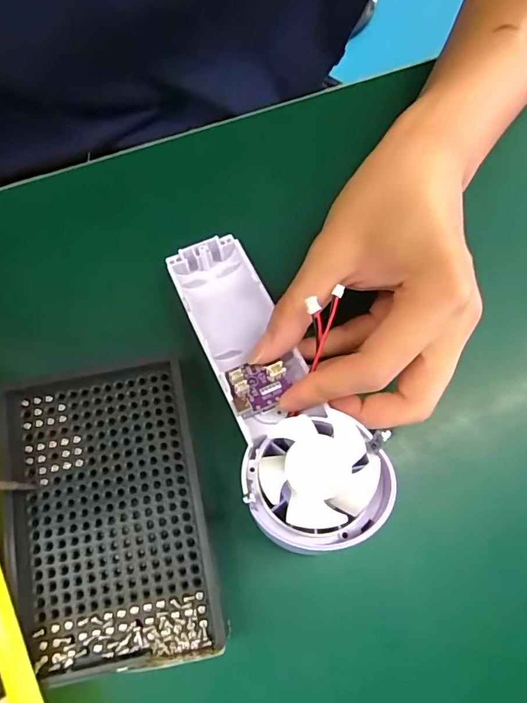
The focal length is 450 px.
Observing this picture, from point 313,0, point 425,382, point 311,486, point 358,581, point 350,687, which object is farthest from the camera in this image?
point 358,581

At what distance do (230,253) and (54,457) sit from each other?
0.144 m

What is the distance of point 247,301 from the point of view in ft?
0.823

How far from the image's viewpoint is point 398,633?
394 millimetres

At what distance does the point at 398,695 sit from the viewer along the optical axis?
36.0 centimetres

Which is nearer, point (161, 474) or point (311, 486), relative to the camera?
point (311, 486)

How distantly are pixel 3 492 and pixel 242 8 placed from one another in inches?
12.24

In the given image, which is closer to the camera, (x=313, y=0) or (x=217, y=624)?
(x=217, y=624)

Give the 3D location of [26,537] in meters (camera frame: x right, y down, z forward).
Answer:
(-0.111, 0.088, 0.203)

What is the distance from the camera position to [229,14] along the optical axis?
11.81 inches

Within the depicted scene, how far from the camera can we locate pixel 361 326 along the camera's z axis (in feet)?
0.787

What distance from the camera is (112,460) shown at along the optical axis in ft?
0.713

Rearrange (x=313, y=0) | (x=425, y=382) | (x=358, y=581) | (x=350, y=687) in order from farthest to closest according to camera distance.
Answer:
(x=358, y=581), (x=350, y=687), (x=313, y=0), (x=425, y=382)

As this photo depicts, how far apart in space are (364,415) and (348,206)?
0.096 m

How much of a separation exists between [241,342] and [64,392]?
3.74 inches

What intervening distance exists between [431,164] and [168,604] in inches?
9.15

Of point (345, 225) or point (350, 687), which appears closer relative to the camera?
point (345, 225)

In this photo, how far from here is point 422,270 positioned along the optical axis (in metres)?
0.188

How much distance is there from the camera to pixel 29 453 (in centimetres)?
21.7

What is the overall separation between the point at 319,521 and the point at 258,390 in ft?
0.226

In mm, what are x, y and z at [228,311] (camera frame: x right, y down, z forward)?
(-20, -21, 253)

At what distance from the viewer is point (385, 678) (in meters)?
0.376

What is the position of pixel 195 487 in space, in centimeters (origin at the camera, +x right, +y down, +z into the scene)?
(-3.2, 6.4, 20.5)
